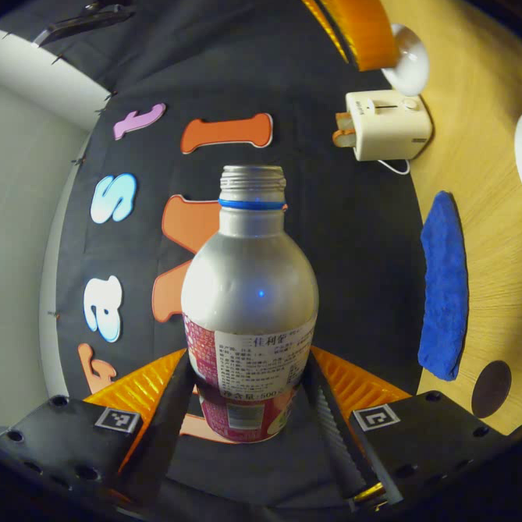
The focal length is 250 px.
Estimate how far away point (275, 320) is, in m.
0.087
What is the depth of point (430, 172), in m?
0.385
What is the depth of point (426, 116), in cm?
29.4
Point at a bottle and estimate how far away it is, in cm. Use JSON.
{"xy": [251, 289], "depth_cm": 8.7}
